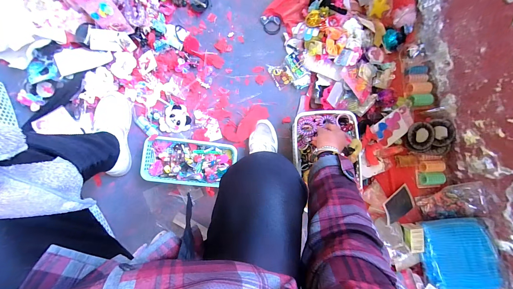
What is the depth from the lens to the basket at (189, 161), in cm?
66.4
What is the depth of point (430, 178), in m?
0.752
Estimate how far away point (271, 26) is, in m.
0.725
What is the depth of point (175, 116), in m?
0.667
